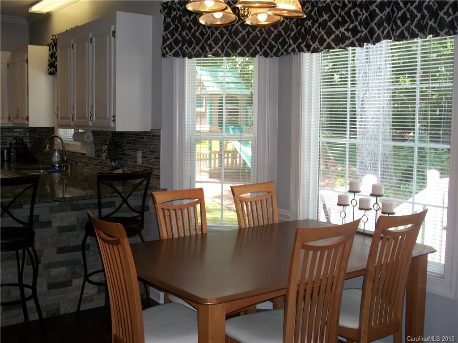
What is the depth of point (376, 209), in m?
3.228
